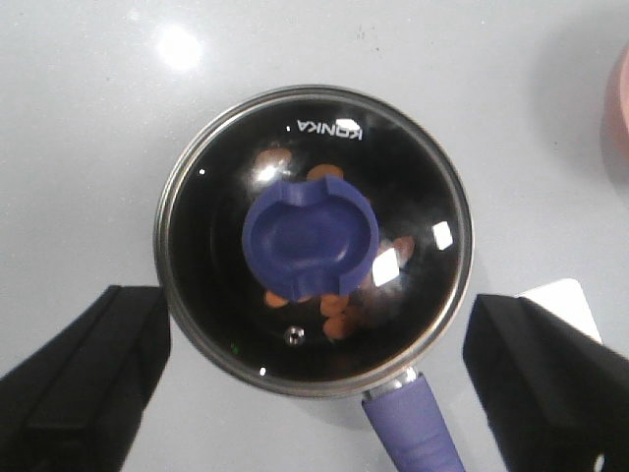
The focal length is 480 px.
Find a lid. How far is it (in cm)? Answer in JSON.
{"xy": [313, 226], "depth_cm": 22.0}
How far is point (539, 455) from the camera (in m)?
0.074
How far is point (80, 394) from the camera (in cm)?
7.2
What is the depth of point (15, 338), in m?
0.352
